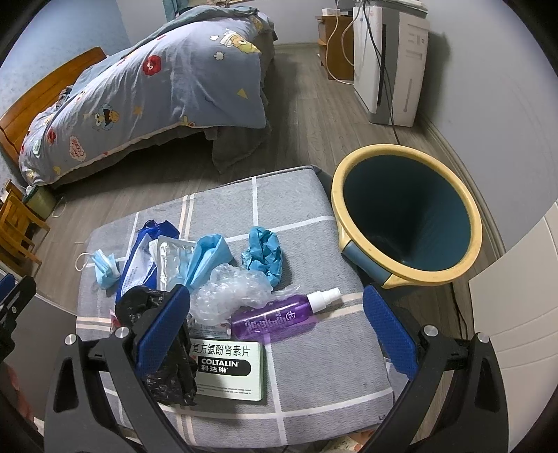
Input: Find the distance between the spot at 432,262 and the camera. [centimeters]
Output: 35.3 cm
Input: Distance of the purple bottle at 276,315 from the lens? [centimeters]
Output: 21.4 cm
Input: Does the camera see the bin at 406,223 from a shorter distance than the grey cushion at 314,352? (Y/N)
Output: N
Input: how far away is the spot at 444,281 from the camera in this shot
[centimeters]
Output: 19.4 cm
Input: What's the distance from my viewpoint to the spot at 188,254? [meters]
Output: 0.266 m
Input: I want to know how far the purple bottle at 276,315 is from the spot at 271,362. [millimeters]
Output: 61 mm
